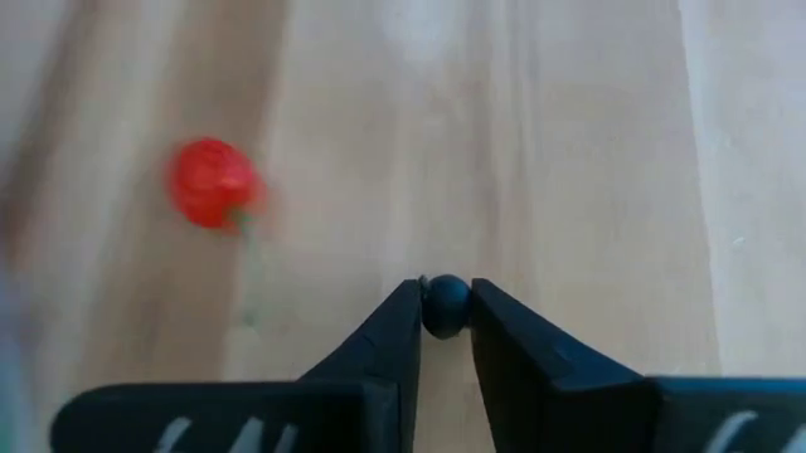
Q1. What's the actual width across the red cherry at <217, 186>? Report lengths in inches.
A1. That'd be about 1.0 in.

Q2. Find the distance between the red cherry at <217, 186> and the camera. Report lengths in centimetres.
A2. Around 10.9 cm.

